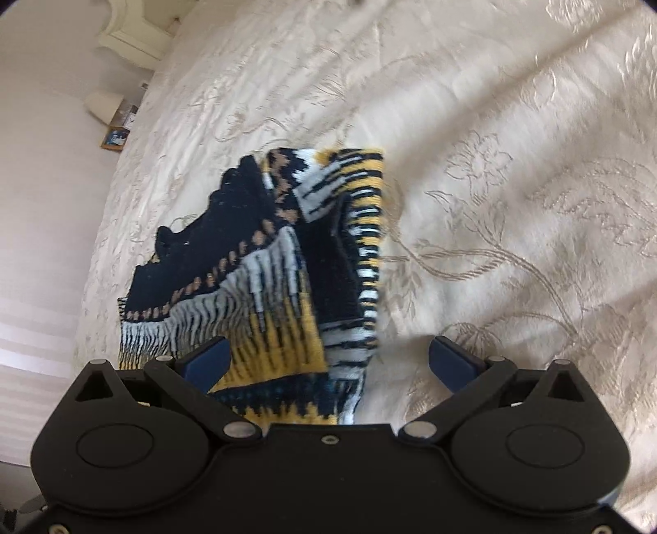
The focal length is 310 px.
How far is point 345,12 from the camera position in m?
0.27

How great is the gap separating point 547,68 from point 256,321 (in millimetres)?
227

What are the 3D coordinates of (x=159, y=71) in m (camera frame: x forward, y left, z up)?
(1.062, 0.836, 0.967)

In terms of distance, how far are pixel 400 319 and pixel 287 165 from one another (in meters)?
0.13

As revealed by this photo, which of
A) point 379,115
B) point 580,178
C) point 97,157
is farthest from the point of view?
point 97,157

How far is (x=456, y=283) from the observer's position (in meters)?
0.14

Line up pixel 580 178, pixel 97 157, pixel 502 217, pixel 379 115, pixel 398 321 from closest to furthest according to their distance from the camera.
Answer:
pixel 580 178 < pixel 502 217 < pixel 398 321 < pixel 379 115 < pixel 97 157

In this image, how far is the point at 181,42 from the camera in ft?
3.05

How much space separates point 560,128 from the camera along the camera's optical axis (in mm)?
100

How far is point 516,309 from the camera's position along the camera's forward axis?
0.11 metres

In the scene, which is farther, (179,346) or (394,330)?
(179,346)

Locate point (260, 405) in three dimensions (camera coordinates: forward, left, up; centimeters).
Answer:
(19.4, 5.0, -9.2)

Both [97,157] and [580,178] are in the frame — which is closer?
[580,178]

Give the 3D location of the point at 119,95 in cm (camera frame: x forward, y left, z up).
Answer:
(134.1, 135.0, 111.7)

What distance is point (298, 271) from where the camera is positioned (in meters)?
0.17

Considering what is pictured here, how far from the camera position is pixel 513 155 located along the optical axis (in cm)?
12.0

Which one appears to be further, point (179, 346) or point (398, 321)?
point (179, 346)

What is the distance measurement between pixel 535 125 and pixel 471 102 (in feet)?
0.16

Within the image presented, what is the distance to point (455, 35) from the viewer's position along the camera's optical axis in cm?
16.4

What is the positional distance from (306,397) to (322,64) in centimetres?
29.4

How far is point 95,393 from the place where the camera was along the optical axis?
0.219 ft

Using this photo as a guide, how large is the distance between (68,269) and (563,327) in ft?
6.34

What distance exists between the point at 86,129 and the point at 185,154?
6.063 ft
